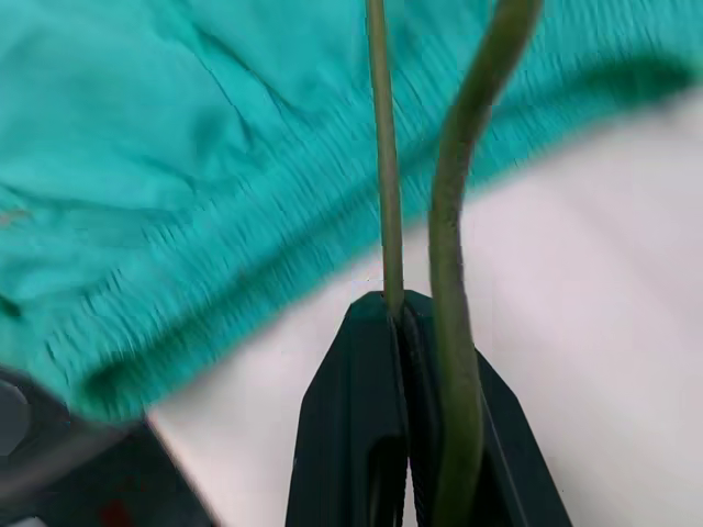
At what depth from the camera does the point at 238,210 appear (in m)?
0.114

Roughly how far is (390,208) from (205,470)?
0.314 feet

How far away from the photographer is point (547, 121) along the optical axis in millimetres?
130

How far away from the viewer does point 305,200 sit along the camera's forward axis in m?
0.116

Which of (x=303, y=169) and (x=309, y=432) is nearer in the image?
(x=309, y=432)

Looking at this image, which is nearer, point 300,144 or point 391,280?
point 391,280

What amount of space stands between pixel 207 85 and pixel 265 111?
0.059 feet

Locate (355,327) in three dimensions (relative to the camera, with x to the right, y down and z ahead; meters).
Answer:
(0.002, 0.011, 0.074)

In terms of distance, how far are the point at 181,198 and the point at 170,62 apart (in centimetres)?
3.8

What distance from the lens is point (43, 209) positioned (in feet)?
0.393

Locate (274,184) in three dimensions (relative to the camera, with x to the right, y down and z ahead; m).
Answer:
(-0.019, -0.021, 0.115)

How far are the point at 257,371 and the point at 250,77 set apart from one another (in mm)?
84

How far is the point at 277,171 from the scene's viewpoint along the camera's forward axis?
0.115m

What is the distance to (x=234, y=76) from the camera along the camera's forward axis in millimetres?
120

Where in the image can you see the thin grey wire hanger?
(383,166)

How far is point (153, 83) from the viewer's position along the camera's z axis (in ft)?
0.390

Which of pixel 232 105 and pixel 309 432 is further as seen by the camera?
pixel 232 105

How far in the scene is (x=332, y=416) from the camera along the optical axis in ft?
0.204
